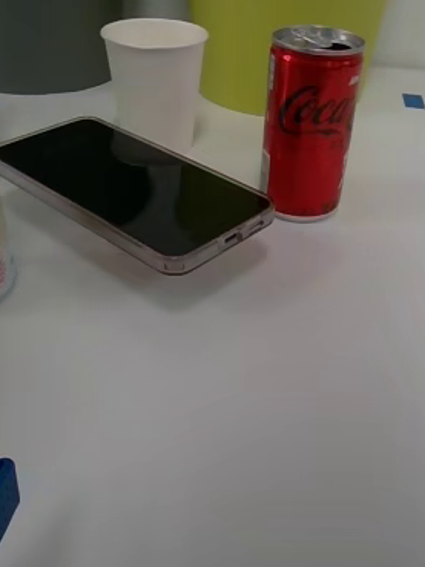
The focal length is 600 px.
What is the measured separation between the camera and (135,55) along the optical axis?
38.4 cm

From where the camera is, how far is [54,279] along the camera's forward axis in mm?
318

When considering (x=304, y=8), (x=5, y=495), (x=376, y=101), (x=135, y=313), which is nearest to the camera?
(x=5, y=495)

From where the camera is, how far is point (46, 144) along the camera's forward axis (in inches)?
14.27

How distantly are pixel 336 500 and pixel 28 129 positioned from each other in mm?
378

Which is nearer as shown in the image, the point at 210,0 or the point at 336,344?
the point at 336,344

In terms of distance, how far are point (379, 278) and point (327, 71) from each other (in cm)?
11.5

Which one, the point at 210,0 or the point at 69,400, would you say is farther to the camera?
the point at 210,0

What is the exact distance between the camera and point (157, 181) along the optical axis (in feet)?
1.09

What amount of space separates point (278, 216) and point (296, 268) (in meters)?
0.06

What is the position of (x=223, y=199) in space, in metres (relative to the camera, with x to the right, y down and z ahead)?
(0.006, -0.044, 0.318)

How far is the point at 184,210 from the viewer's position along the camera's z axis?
30.7cm

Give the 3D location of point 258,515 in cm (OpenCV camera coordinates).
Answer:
(1.6, 8.3, 21.1)

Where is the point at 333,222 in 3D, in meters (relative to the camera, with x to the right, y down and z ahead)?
(0.076, -0.038, 0.375)

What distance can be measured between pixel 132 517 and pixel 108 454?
0.03 m

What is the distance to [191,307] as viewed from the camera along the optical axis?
304mm

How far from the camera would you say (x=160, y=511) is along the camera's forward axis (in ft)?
0.70

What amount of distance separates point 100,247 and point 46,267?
3.3 cm

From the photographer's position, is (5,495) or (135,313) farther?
(135,313)

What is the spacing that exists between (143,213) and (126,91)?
141 millimetres

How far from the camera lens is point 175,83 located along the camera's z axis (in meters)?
0.40

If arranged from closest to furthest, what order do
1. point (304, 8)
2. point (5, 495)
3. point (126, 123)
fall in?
point (5, 495), point (126, 123), point (304, 8)

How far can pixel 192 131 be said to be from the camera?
454 mm
